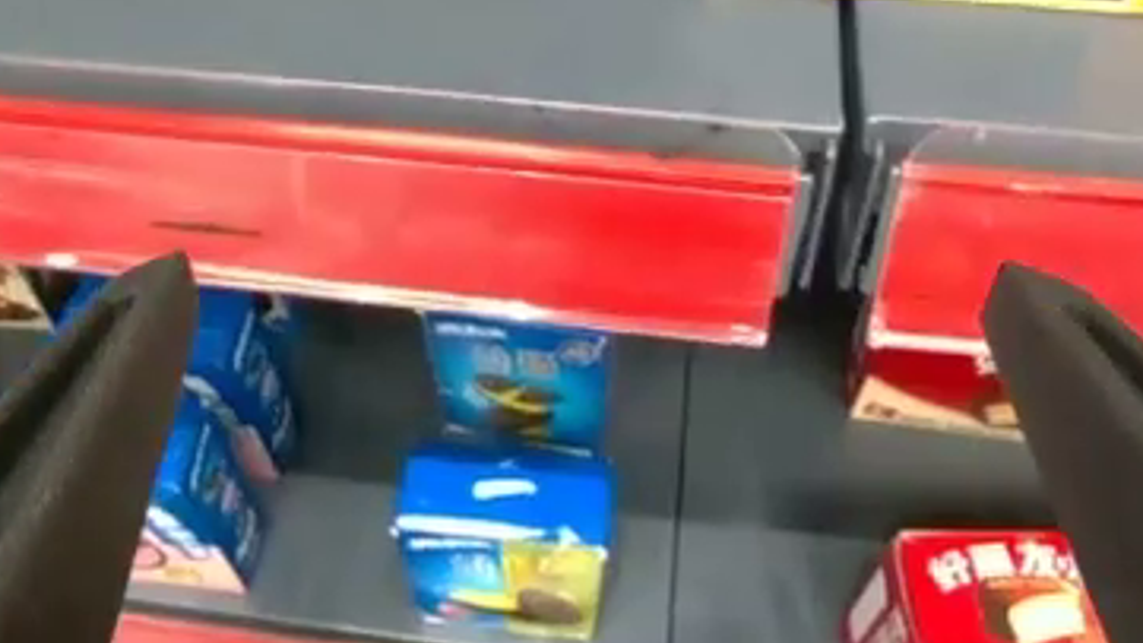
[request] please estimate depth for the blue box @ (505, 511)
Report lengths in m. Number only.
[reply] 0.476
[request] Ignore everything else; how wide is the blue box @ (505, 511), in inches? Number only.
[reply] 3.9
